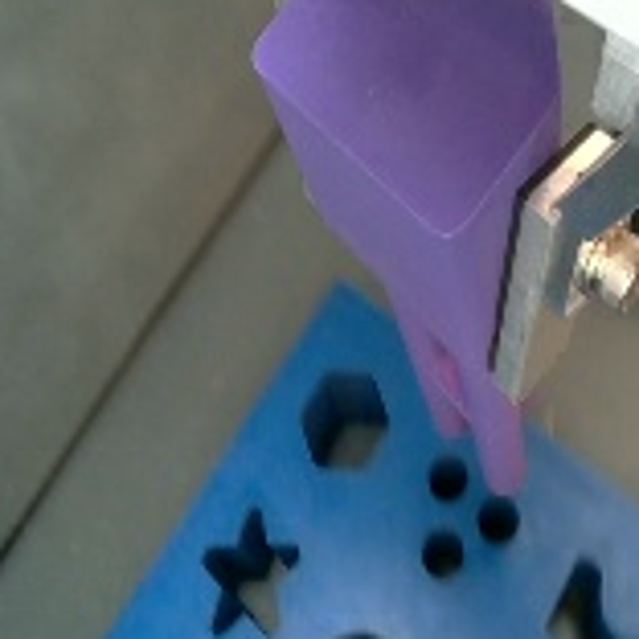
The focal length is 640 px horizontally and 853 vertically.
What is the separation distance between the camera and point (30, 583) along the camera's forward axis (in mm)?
367

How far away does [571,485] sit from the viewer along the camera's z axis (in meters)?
0.270

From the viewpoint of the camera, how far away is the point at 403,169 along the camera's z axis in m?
0.118

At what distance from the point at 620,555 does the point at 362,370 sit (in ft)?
0.439

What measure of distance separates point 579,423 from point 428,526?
4.29 inches

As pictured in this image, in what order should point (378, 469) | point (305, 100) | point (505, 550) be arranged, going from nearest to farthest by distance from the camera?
point (305, 100) → point (505, 550) → point (378, 469)

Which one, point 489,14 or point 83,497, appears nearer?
point 489,14

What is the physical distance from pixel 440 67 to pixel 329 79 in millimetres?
22

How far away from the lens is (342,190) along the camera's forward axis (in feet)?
0.456

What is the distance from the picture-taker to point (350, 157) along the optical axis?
0.403 ft

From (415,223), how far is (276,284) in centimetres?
29.7

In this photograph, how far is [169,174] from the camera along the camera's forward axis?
1.371ft

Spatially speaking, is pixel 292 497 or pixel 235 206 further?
pixel 235 206

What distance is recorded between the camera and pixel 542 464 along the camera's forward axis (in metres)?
0.277

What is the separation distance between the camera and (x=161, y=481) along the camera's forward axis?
1.226ft

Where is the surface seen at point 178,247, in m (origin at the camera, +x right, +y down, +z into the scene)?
(-0.088, -0.033, 0.420)

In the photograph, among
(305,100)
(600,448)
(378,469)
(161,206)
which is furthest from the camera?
(161,206)

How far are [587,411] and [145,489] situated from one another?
25.0 cm

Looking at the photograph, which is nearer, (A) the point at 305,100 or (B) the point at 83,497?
(A) the point at 305,100

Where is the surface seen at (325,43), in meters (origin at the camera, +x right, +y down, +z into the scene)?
(0.002, -0.042, 0.134)

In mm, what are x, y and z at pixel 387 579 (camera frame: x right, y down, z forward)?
(29, 85, 272)

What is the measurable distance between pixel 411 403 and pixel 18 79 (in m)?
0.259

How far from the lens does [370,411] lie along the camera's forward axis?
340 mm
